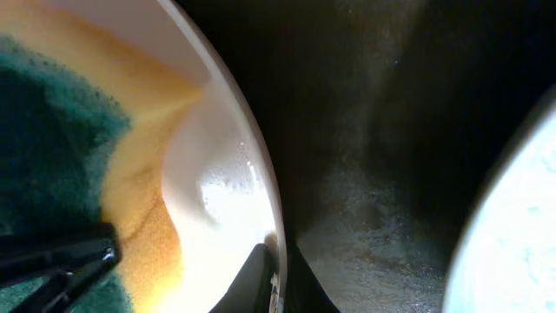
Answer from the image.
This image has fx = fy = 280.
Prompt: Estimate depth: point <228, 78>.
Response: about 8.0 centimetres

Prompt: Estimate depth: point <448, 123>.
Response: about 6.7 centimetres

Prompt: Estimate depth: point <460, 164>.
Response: about 7.0 centimetres

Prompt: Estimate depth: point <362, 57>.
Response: about 6.8 centimetres

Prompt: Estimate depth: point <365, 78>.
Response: about 7.0 centimetres

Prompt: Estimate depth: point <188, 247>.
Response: about 11.0 centimetres

